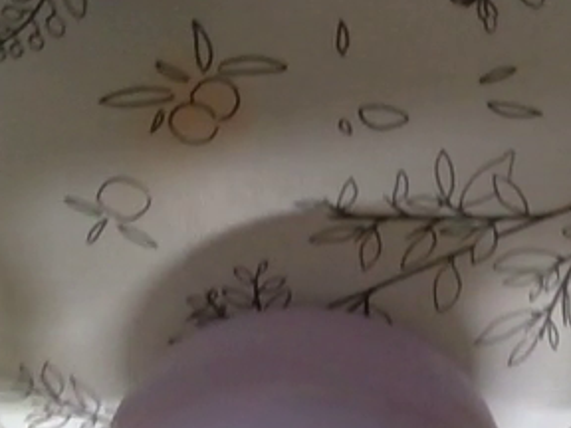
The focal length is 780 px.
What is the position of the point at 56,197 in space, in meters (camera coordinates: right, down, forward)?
(-0.026, -0.002, 0.090)

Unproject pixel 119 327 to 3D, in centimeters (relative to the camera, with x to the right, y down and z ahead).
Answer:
(-2.1, 1.4, 9.9)

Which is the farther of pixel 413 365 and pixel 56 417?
pixel 56 417

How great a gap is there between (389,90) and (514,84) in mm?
13

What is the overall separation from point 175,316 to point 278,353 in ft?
0.064

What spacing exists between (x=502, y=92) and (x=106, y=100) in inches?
1.66

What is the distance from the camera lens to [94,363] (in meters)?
0.102

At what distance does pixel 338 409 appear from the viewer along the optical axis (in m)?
0.081

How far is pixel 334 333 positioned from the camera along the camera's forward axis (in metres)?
0.086

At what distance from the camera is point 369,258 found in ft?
0.302

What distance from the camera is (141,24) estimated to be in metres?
0.079

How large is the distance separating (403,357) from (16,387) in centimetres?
5.3

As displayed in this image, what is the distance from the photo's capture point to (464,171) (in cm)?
8.6

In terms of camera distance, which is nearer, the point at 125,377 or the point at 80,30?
the point at 80,30

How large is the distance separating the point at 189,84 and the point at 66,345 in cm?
4.0

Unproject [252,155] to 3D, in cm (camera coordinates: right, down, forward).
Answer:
(-0.4, -0.6, 8.6)

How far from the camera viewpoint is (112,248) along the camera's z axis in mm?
93

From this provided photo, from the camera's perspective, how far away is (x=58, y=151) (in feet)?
0.286

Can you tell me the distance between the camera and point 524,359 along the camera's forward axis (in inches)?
3.89
